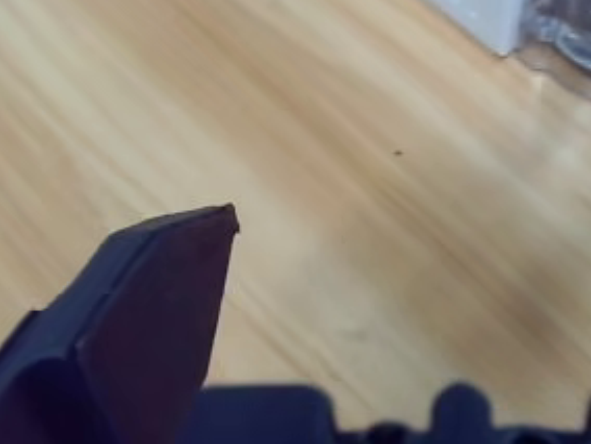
range offset the surface at (294, 19) behind the surface at (500, 265): 6.9 centimetres
range offset the surface at (146, 115) behind the surface at (361, 344): 6.4 centimetres
the surface at (363, 249) depth: 29.4 centimetres
3D dist the surface at (257, 309) to the surface at (438, 332): 8.4 centimetres
the surface at (438, 332) depth: 27.3 centimetres
camera depth of the surface at (257, 309): 29.7 centimetres
spatial distance the surface at (146, 115) to the surface at (363, 249): 13.3 centimetres
